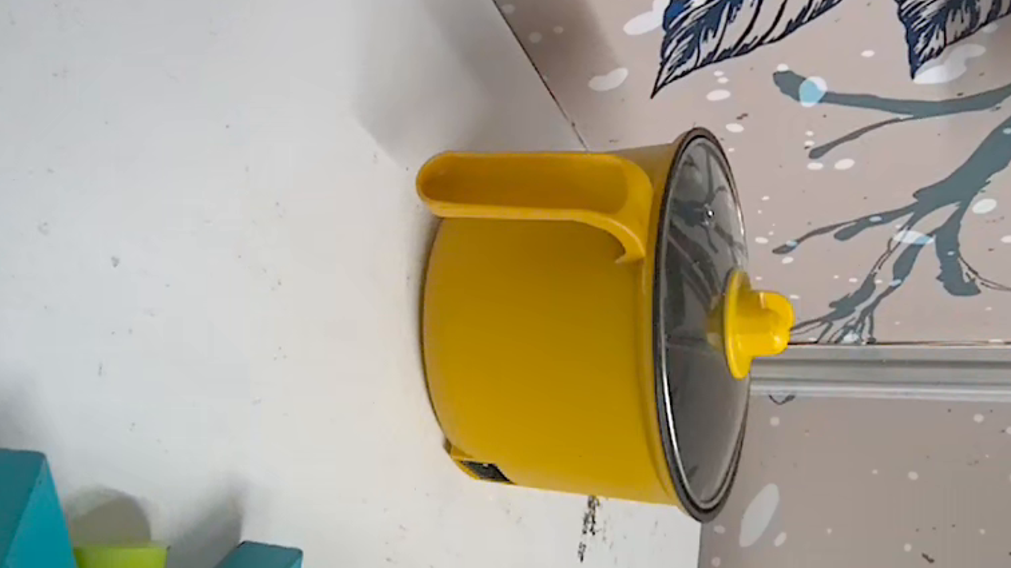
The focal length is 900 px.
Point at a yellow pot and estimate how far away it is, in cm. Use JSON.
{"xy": [601, 320], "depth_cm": 37.4}
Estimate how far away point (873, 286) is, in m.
0.813
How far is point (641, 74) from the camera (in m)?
0.603
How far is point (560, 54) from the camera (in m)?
0.591
